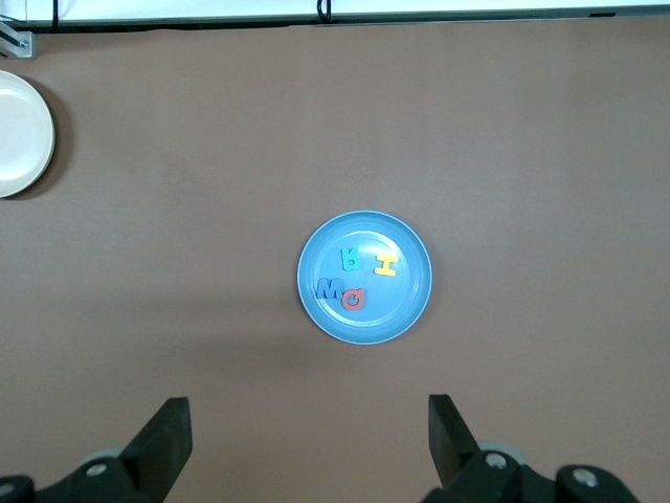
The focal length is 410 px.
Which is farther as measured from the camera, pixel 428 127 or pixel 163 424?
pixel 428 127

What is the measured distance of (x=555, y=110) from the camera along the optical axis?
1.986 feet

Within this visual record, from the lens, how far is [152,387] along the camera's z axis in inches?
25.13

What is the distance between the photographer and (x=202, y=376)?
24.96 inches

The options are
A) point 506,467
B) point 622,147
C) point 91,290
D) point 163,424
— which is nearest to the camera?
point 506,467

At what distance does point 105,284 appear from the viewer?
25.26 inches

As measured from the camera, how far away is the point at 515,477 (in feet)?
0.32

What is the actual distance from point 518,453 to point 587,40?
629mm

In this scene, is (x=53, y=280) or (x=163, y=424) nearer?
(x=163, y=424)

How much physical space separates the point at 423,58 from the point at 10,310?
2.520ft

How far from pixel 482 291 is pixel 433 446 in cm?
50.3

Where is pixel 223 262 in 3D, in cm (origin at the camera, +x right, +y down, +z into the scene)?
(-17.7, 1.5, 63.2)

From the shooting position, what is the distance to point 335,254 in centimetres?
61.8

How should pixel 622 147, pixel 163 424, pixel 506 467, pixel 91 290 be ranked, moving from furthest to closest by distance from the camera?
pixel 91 290 > pixel 622 147 > pixel 163 424 > pixel 506 467

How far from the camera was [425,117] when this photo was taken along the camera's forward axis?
61.5 cm

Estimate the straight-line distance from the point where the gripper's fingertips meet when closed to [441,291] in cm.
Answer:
48.1

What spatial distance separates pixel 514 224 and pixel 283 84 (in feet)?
1.36

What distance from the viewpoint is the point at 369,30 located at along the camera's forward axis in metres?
0.62

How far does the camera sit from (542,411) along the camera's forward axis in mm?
607

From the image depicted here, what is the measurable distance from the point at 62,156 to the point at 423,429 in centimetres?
71.4

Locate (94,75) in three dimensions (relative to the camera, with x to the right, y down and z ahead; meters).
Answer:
(-0.388, -0.284, 0.642)

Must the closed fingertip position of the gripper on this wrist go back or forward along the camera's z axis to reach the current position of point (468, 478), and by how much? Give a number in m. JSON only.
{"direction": "back", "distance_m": 0.066}

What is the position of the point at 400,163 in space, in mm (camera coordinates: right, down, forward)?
(96, -136, 618)

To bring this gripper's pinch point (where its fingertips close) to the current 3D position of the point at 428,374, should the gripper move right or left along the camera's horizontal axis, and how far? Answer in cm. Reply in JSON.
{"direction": "right", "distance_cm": 15.0}

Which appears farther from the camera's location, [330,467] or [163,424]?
[330,467]

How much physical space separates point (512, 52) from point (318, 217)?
38.5 cm

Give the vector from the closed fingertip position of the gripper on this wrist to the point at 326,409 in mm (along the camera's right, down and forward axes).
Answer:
(-6, 181, 460)
